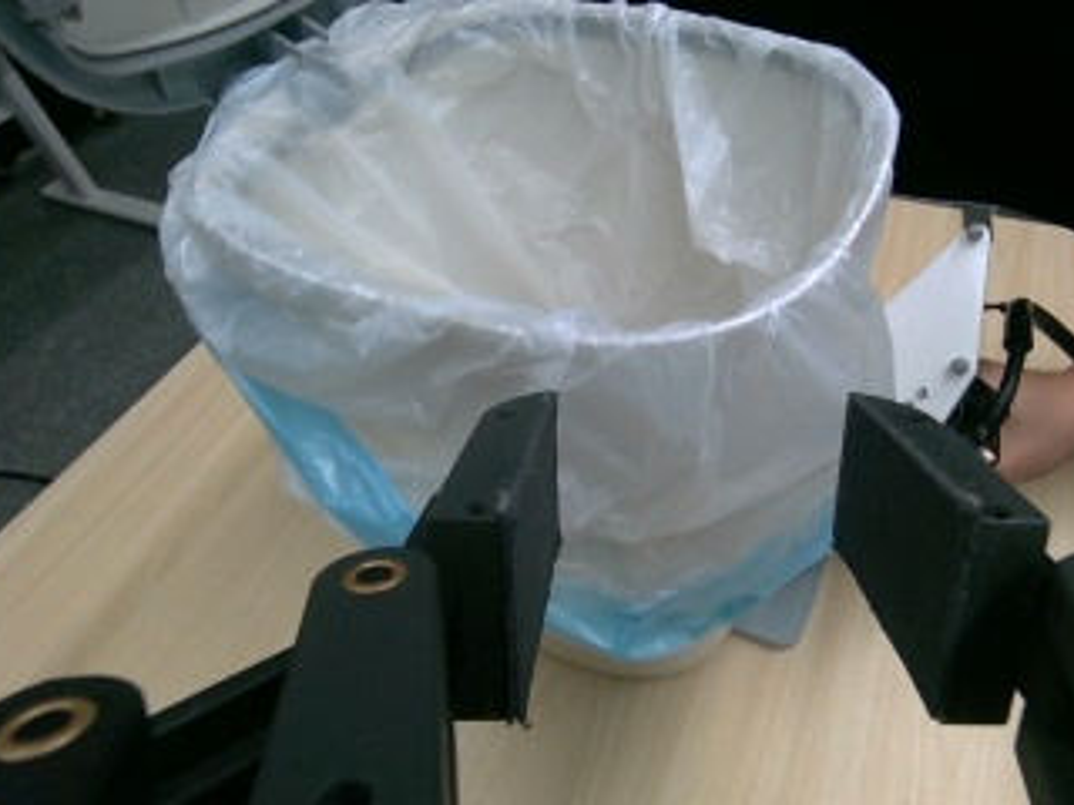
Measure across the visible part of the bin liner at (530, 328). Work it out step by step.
Real size ≈ 19.9 cm
Endpoints: (193, 320), (888, 337)
Size in pixels = sqrt((888 - 193)^2 + (337 - 320)^2) = 695 px
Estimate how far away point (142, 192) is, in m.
1.910
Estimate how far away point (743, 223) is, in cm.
29.3
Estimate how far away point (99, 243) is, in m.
1.776
